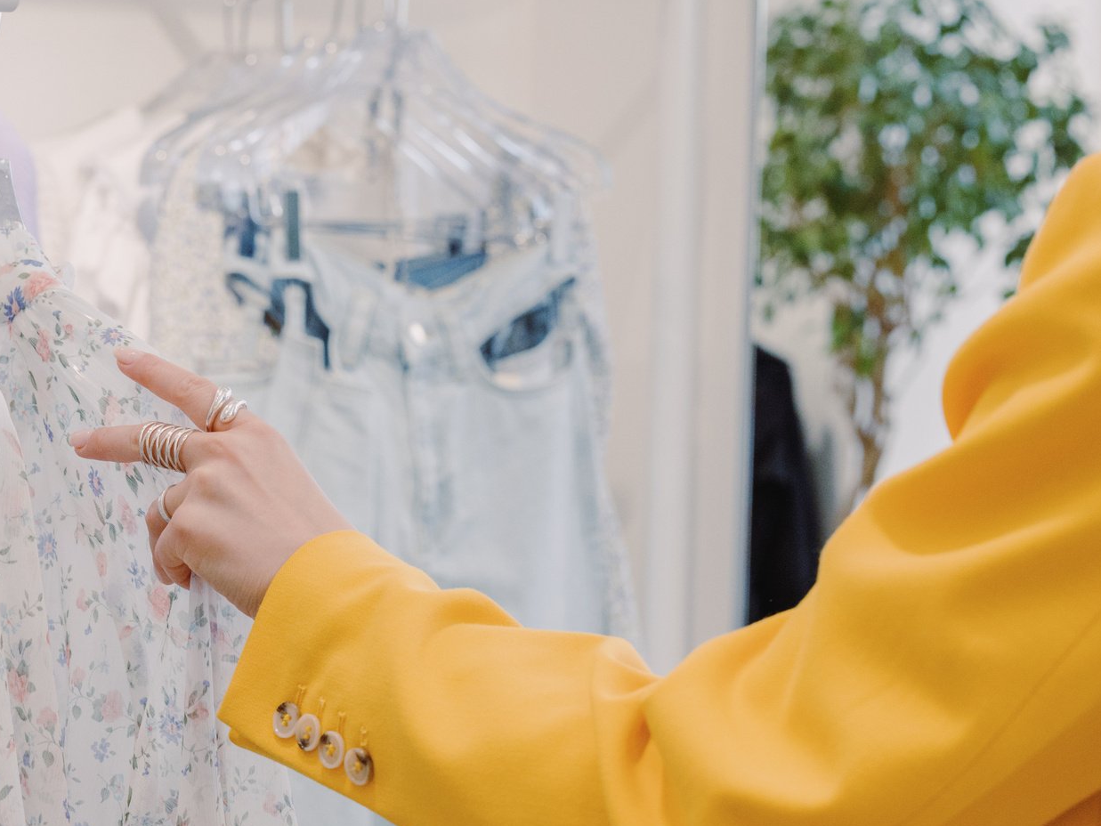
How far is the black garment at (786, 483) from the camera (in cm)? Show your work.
Edges: (761, 347), (754, 622)
True size ≈ 27.8 cm
Size in the image = √((761 - 754)² + (622 - 347)²) = 275 px
Focal length ≈ 1950 px
Distance from the camera = focal length · true size / size in the image = 1950 · 27.8 / 275 = 197.1 cm
